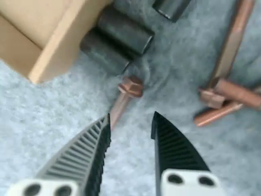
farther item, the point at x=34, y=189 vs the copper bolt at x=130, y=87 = copper bolt at x=130, y=87
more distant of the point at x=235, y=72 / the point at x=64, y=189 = point at x=235, y=72
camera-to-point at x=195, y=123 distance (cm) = 14.1
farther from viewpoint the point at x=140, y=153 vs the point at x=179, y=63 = point at x=140, y=153
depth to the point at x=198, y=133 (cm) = 14.6
